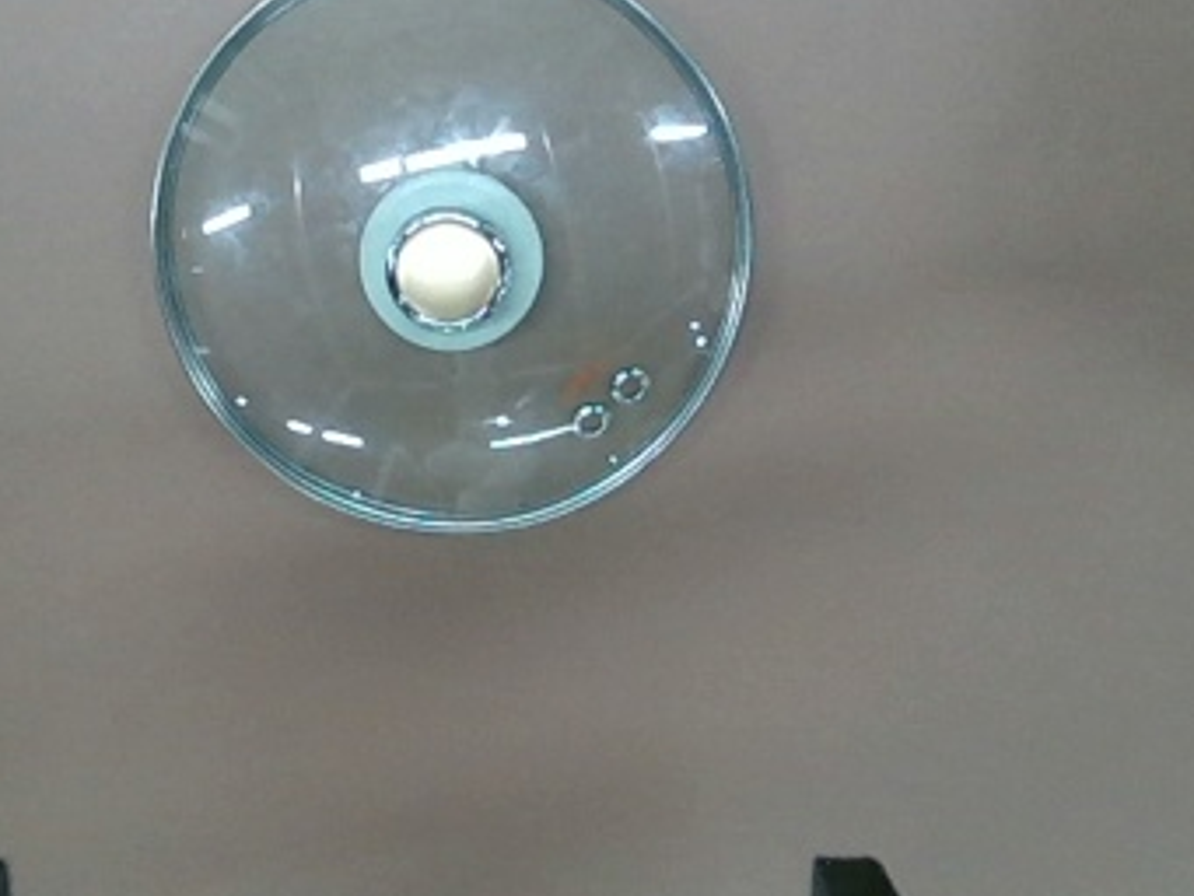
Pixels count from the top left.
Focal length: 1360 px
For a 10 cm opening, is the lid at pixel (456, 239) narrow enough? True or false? False
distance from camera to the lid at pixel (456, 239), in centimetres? It's roughly 50.7 cm from the lens.
